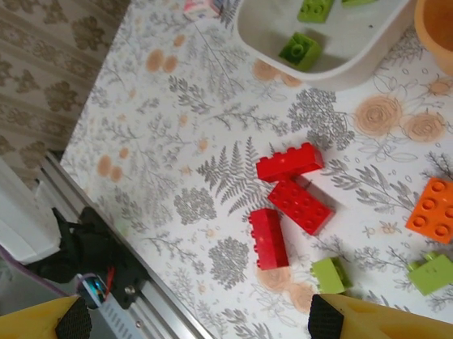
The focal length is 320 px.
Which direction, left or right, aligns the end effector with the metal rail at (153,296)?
Left.
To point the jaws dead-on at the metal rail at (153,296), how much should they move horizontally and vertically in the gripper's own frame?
Left 6.0 cm, then down 25.9 cm.
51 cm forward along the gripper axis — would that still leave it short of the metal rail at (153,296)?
No.
